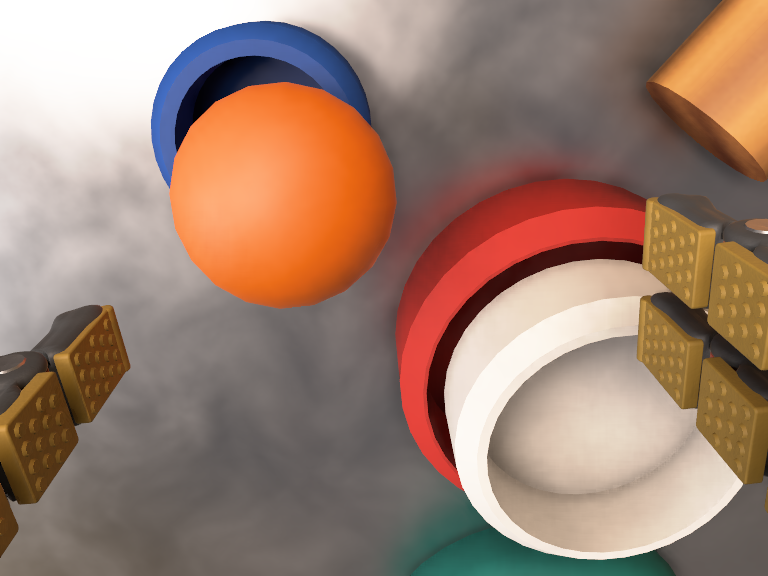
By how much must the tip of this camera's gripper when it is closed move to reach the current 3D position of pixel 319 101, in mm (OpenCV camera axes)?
(-17, -58, 18)

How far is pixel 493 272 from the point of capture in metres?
0.240

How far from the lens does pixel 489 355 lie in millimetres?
220

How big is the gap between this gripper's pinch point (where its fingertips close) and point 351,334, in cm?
13.7

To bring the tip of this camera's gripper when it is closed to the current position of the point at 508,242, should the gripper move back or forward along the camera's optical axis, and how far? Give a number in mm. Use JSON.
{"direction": "forward", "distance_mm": 72}

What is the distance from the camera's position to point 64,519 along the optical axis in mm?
342

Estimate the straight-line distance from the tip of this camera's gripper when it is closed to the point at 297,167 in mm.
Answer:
43

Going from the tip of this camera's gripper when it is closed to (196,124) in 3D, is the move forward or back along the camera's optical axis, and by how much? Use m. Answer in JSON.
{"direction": "forward", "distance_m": 0.021}

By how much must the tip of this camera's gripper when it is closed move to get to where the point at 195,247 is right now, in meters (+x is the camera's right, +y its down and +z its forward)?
(-0.053, -0.016, 0.019)

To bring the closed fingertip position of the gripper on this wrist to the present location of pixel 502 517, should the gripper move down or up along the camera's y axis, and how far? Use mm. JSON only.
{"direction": "down", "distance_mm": 77}

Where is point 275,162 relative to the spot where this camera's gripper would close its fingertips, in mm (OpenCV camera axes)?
(-28, -38, 4)

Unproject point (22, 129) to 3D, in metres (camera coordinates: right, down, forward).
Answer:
(-0.144, -0.063, 0.263)

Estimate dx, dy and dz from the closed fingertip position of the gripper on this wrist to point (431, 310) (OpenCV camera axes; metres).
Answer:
(0.019, 0.004, 0.082)

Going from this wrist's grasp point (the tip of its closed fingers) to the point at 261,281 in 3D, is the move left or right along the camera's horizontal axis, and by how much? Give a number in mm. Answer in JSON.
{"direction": "left", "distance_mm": 34}

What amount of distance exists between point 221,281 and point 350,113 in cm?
6.2

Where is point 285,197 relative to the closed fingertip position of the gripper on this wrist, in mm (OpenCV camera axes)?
(-25, -29, 5)

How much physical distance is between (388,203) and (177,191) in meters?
0.060

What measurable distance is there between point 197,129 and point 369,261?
6.2 cm

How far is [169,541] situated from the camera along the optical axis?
0.350 m

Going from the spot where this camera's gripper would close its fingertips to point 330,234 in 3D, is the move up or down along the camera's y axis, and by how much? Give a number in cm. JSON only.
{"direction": "up", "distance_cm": 2.0}
